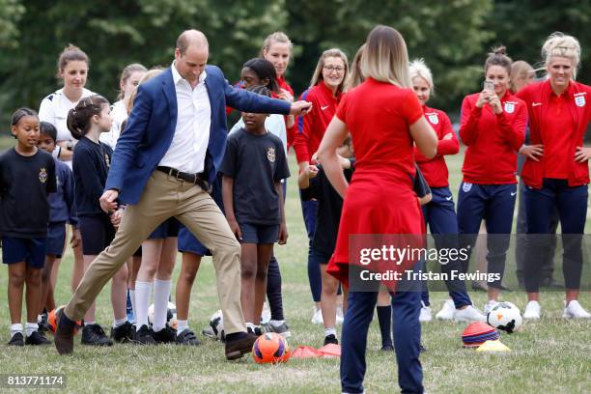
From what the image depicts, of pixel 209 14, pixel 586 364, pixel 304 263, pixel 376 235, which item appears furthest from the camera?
pixel 209 14

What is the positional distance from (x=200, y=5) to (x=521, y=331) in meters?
63.1

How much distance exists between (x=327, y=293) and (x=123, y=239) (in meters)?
1.71

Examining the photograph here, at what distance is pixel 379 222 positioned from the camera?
11.3 metres

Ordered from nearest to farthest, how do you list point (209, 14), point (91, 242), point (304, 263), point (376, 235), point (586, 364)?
point (376, 235) < point (586, 364) < point (91, 242) < point (304, 263) < point (209, 14)

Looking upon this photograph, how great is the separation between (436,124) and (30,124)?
392 cm

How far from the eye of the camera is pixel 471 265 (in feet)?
72.5

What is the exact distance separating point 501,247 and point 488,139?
1.14m

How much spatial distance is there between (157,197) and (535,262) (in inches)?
329

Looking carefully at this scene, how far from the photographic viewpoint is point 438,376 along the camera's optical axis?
13.1 meters

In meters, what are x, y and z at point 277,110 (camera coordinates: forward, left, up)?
(14.62, 0.13, 0.62)

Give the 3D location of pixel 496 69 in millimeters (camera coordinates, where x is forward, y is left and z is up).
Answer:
(18687, -1842, 1171)

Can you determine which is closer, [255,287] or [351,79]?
[351,79]

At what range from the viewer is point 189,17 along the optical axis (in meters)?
79.6

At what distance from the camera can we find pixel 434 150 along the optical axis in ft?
37.8

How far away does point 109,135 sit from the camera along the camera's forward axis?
18156mm

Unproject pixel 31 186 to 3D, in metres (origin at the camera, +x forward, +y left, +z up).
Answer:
(16.47, 2.13, 0.08)

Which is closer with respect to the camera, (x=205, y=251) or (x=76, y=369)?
(x=76, y=369)

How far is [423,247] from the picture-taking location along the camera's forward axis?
11664 millimetres

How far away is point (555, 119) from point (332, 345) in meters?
4.87

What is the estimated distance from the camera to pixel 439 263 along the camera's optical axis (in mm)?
20406

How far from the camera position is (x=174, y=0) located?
77.4 m
